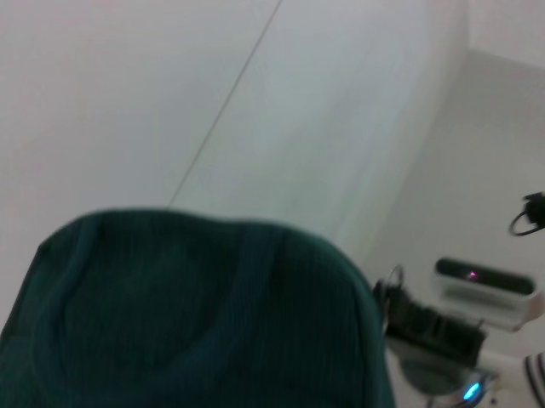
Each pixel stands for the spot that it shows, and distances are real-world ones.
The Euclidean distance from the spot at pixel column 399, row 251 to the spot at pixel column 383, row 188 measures 9.4 inches.
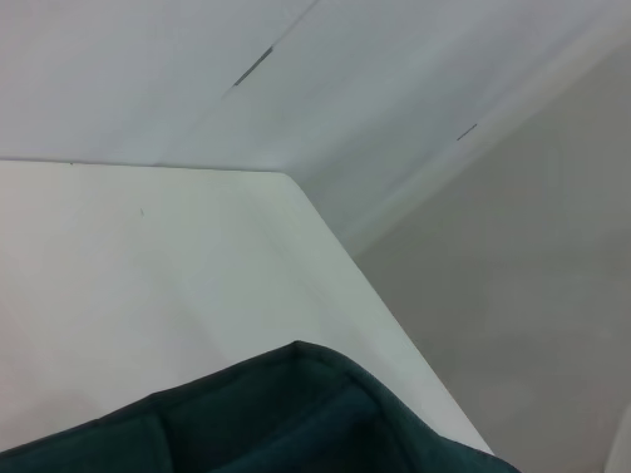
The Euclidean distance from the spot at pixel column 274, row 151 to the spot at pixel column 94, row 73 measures 13.1 inches.
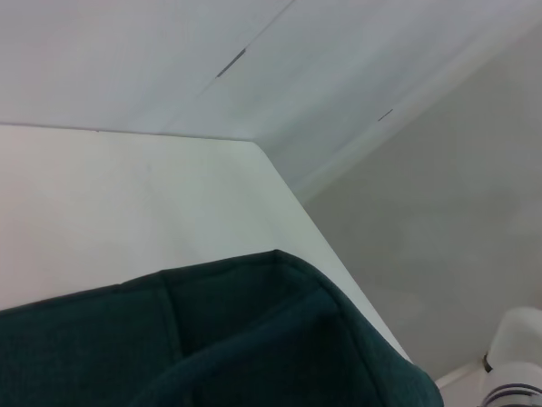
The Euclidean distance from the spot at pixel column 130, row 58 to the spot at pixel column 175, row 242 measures 7.2 inches.
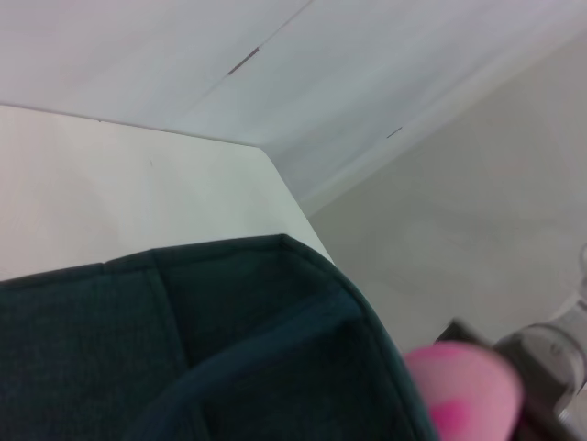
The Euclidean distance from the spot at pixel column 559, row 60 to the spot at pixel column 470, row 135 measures 10.3 inches.
